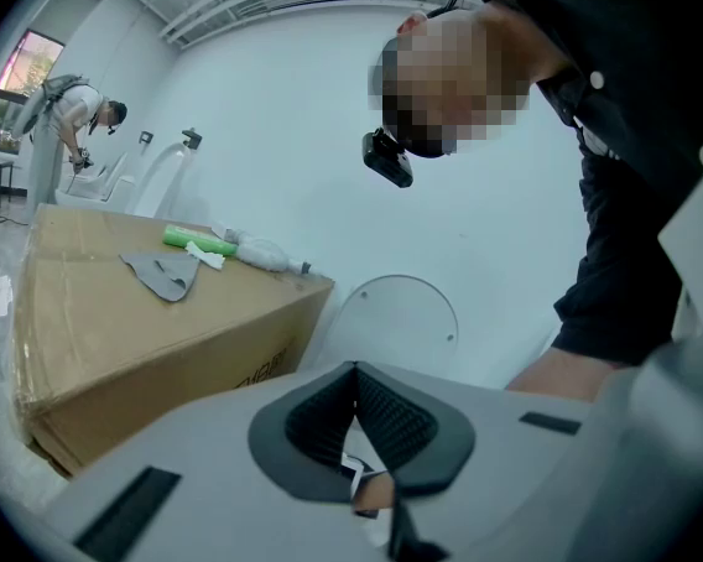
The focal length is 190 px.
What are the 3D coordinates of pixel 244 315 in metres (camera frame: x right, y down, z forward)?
(-0.188, 0.062, 0.303)

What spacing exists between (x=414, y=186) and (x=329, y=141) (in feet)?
1.404

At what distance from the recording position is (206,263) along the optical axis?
39.7 centimetres

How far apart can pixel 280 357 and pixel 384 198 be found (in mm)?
673

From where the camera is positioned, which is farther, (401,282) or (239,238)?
(239,238)

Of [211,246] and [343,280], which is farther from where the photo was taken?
[343,280]

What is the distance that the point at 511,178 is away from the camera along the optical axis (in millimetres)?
574

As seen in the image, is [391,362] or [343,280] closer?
[391,362]

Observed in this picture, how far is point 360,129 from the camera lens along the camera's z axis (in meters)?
0.678

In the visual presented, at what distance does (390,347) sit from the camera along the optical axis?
497mm

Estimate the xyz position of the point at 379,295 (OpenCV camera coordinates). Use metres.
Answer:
(0.075, 0.039, 0.504)

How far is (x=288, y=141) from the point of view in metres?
0.748

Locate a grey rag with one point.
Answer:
[165,271]

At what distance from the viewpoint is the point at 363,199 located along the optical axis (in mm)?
703

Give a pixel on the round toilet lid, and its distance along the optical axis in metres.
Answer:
[395,322], 0.495 metres

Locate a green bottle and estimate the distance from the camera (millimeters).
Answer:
(196,242), 419 millimeters

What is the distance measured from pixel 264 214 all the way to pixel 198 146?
0.871 meters

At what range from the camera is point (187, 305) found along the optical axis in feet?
0.798

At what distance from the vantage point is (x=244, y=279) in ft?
1.425

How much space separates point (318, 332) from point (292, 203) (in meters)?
0.574
